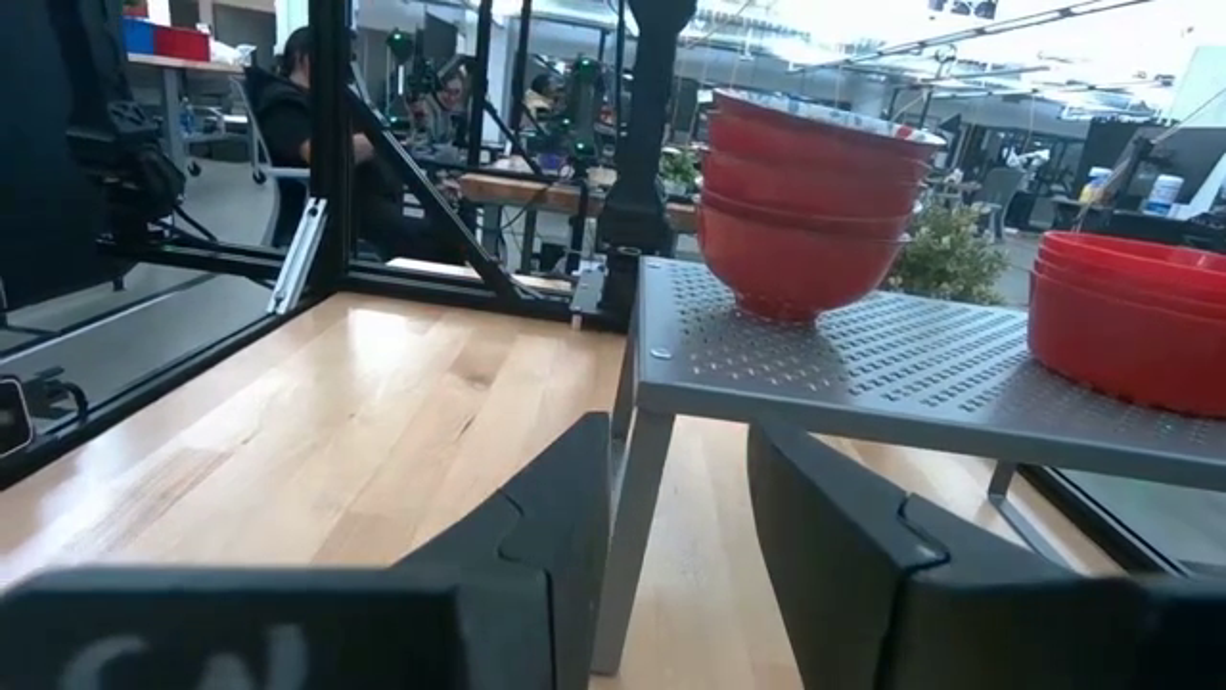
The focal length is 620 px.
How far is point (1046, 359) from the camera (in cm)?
32.1
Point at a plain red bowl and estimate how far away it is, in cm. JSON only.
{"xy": [1142, 353], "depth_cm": 28.6}
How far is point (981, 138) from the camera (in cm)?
384.6
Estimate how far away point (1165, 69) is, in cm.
365.4
